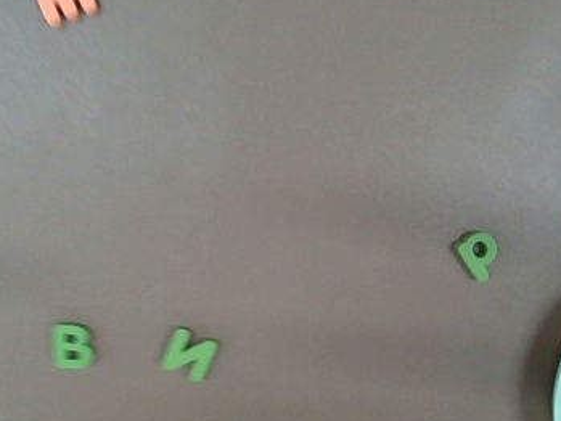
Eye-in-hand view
- the small green letter at column 73, row 339 grip opening: 1.1 inches
